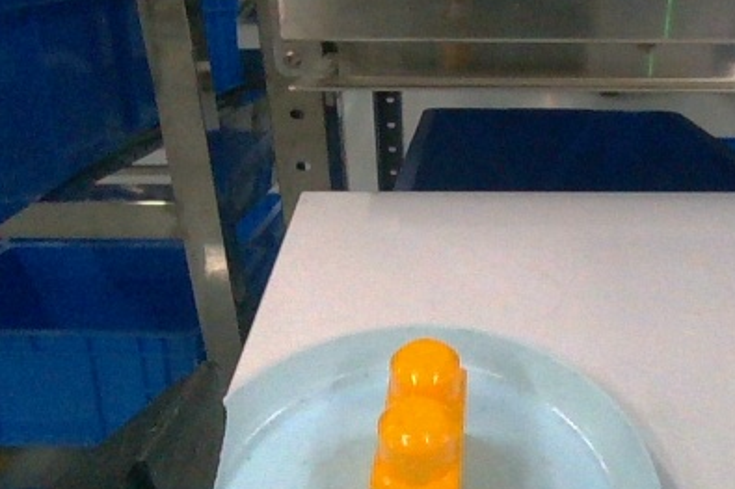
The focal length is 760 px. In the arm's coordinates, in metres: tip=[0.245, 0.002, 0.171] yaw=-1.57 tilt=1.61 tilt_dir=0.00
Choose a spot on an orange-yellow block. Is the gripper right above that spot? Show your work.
Orange-yellow block: at (414, 478)
Spot straight below the gripper: below the picture
Gap right in the picture ~ -0.024 m
Gap up in the picture ~ 0.104 m
Picture right, in the arm's axes = (cos(yaw), sin(yaw)) = (cos(-1.57), sin(-1.57)) = (0.001, -1.000)
Picture up, in the arm's axes = (-sin(yaw), cos(yaw)) = (1.000, 0.001)
Move = gap right * picture right + gap up * picture up = -0.024 * (0.001, -1.000) + 0.104 * (1.000, 0.001) = (0.104, 0.024) m
Goal = tip + move = (0.245, 0.002) + (0.104, 0.024) = (0.349, 0.026) m
Distance to move = sqrt(0.104**2 + 0.024**2) = 0.107 m
Lined up (within 0.02 m)? 0.107 >= 0.02, so no
